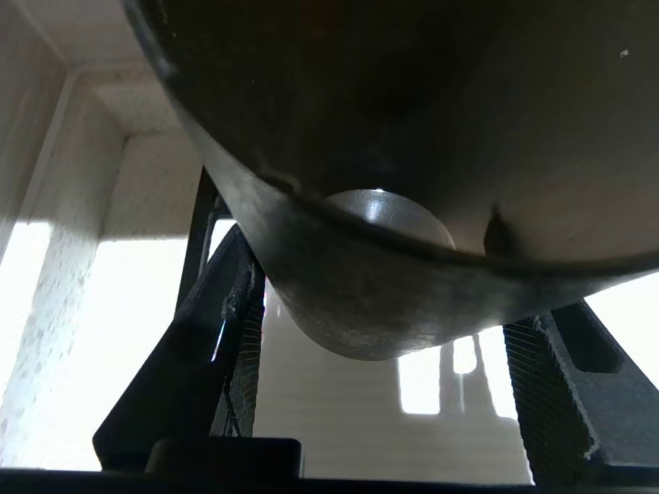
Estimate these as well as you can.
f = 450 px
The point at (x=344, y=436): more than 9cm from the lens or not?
yes
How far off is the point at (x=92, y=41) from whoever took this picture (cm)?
25.7cm
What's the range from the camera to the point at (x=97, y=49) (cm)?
26.2cm
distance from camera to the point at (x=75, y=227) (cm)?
25.2cm
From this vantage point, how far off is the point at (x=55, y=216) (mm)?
239mm
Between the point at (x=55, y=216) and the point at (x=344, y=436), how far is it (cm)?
18.6cm
